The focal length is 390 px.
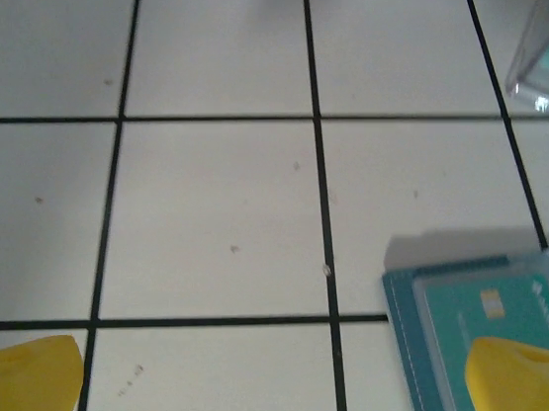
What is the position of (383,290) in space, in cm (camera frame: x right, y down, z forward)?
(4.7, 3.7, 16.8)

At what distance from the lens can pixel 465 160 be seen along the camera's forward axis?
0.196 meters

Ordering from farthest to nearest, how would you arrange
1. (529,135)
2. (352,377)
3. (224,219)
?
1. (529,135)
2. (224,219)
3. (352,377)

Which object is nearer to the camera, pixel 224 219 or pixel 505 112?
pixel 224 219

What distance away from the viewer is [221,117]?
200 mm

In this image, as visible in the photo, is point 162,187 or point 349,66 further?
point 349,66

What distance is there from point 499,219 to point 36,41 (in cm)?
25.8

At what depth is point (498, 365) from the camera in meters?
0.083

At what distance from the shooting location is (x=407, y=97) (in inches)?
8.24

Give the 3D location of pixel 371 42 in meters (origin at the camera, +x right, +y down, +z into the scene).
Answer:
(0.055, -0.092, 0.223)

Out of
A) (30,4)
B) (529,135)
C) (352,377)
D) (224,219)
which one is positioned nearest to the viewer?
(352,377)

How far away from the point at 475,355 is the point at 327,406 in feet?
0.252

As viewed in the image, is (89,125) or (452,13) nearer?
(89,125)

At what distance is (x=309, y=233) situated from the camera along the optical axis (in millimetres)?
177

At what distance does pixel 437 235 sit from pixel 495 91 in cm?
9.4

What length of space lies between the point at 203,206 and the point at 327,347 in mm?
82

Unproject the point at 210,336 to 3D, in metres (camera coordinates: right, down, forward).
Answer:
(-0.026, 0.054, 0.158)

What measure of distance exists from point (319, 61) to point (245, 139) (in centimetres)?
6.4

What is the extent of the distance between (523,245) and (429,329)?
0.063m

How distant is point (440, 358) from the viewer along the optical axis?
154 mm

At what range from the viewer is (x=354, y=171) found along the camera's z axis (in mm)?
190

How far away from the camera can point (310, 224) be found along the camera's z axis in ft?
0.587

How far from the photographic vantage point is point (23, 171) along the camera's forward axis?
7.20 inches
